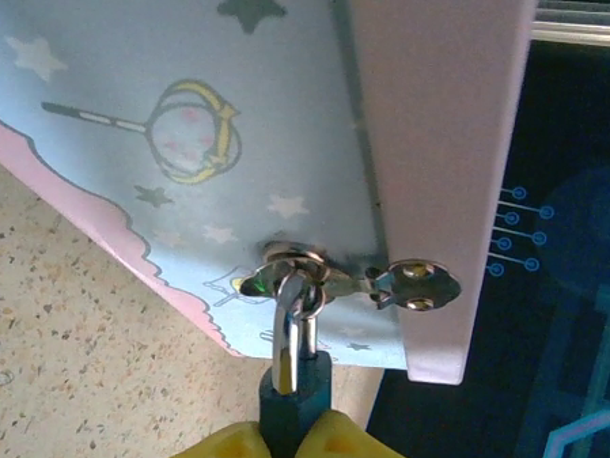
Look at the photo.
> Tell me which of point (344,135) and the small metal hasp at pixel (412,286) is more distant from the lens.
the small metal hasp at pixel (412,286)
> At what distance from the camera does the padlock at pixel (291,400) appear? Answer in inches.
3.3 in
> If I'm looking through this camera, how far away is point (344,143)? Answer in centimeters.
6.5 cm
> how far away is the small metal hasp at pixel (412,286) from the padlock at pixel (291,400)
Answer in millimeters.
28 mm
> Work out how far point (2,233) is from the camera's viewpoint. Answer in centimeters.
12.1 cm
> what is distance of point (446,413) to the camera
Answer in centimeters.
67.2 cm
